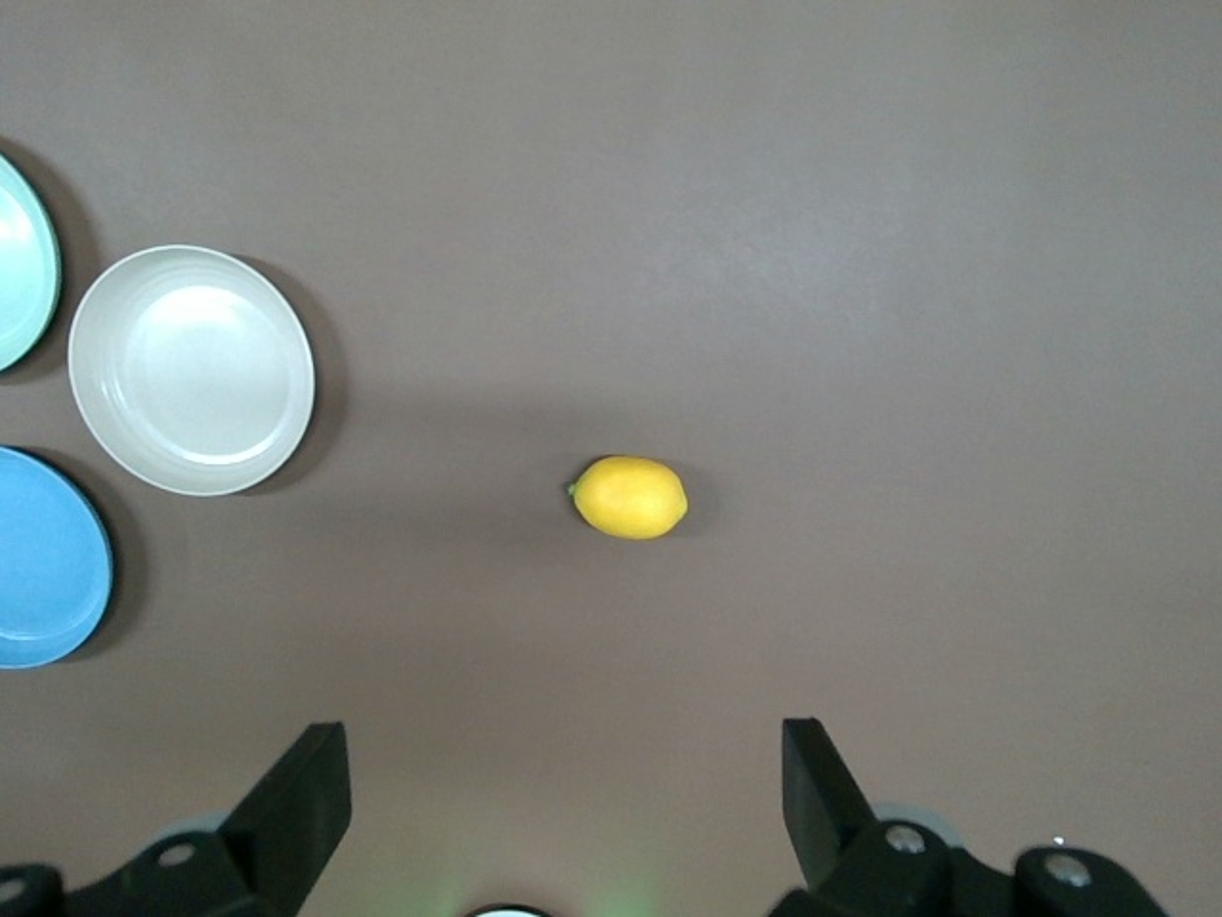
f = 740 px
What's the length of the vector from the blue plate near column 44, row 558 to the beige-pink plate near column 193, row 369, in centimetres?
22
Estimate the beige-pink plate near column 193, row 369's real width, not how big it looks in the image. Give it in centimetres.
20
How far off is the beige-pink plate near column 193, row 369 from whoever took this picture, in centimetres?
60
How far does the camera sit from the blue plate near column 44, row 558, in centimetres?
63
